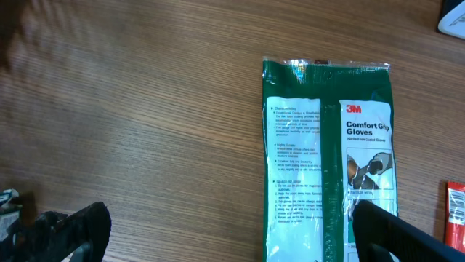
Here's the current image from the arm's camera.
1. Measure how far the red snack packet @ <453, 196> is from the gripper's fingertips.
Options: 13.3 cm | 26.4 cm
26.4 cm
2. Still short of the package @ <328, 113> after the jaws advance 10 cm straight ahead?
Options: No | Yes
Yes
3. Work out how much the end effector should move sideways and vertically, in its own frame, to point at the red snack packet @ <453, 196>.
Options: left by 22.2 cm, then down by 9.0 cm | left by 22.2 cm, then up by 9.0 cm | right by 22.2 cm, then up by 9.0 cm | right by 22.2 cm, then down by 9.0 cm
right by 22.2 cm, then down by 9.0 cm
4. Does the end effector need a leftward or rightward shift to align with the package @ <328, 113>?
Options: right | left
right
